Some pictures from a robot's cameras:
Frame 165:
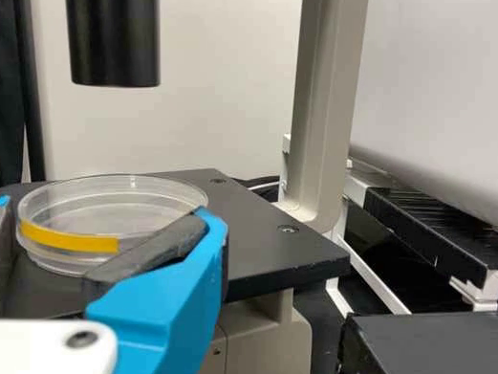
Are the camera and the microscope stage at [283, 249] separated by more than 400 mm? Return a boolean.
false
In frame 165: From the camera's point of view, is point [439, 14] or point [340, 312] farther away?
point [340, 312]
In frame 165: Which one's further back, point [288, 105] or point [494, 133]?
point [288, 105]
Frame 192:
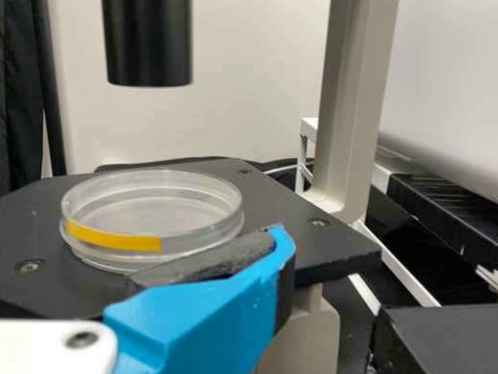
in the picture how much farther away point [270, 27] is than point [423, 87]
558 mm
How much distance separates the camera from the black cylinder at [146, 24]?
196 mm
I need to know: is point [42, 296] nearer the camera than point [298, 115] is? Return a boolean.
true
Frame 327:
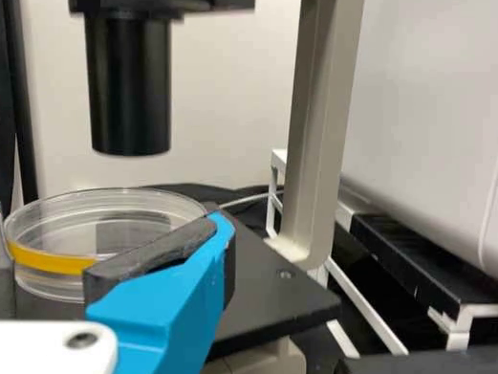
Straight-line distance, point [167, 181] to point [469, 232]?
786 mm
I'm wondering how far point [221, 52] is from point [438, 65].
681 mm
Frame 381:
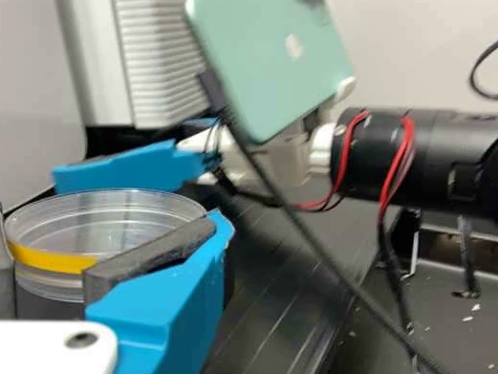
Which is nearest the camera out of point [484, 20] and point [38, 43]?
point [38, 43]
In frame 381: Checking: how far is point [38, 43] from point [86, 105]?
73 mm
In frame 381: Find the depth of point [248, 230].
298 mm
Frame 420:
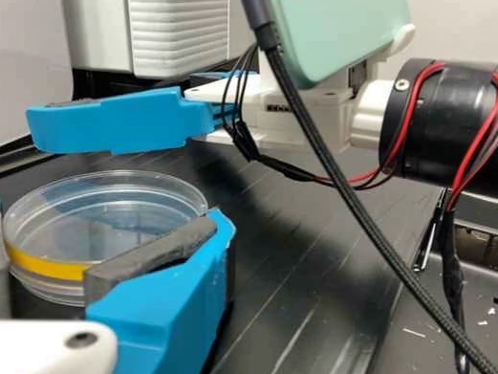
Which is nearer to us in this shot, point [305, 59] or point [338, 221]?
point [305, 59]
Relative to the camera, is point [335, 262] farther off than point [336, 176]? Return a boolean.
true
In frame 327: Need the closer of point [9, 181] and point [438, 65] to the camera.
point [438, 65]
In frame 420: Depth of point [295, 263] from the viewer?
200 mm
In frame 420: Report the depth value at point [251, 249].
207 mm
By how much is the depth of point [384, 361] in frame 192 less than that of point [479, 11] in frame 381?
461 mm
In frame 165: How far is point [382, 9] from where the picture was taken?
420 mm
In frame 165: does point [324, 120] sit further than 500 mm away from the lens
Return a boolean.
false
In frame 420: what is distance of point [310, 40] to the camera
142 mm
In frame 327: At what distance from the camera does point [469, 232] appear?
314 mm
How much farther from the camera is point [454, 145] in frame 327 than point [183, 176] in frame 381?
52 mm
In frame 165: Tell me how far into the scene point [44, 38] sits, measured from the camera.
858 mm
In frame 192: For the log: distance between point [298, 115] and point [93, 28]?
489 mm
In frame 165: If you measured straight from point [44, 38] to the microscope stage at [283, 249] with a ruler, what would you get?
841 mm
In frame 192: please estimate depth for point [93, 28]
876 mm
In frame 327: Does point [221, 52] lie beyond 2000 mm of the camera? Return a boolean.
false
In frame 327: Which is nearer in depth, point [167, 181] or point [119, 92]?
point [119, 92]
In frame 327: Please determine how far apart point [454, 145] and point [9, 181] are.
883 mm
